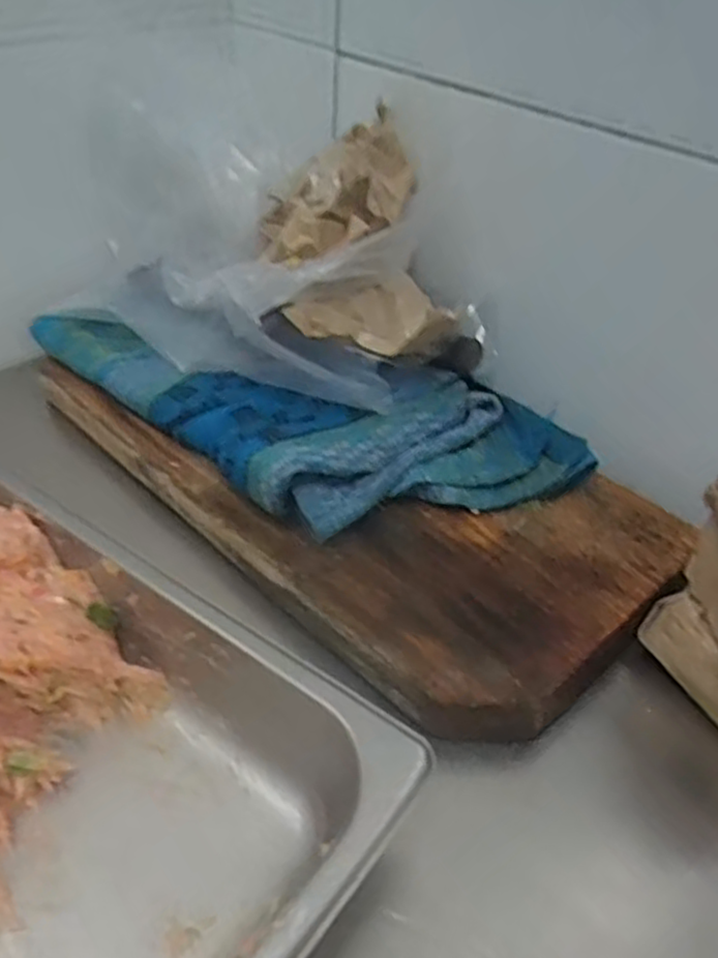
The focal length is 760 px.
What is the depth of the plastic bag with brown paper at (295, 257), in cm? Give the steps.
Endpoints: (106, 305), (475, 308)
Real size ≈ 26.8 cm
Size in pixels = √((475 - 106)² + (308 - 305)²) = 369 px
Depth = focal length × real size / size in pixels = 760 × 26.8 / 369 = 55.2 cm
